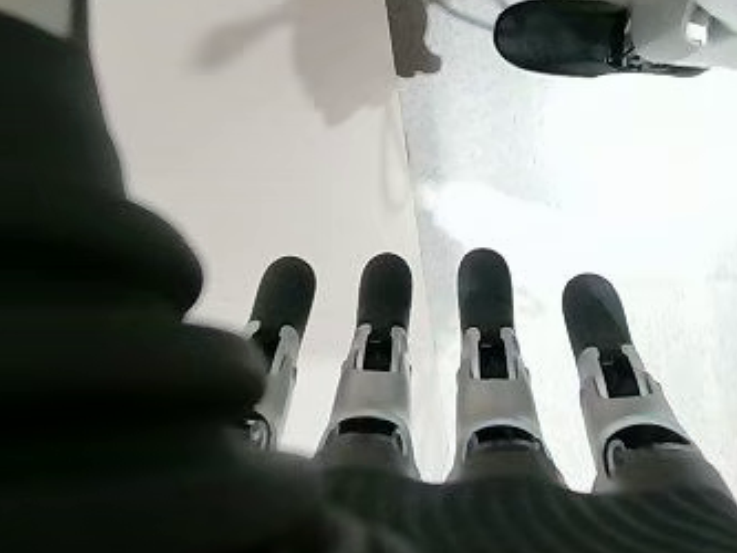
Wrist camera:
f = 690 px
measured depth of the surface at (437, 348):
63.9 centimeters
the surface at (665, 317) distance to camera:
61.5 centimeters
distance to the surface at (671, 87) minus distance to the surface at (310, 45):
21.7 centimeters
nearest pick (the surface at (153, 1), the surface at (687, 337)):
The surface at (153, 1)
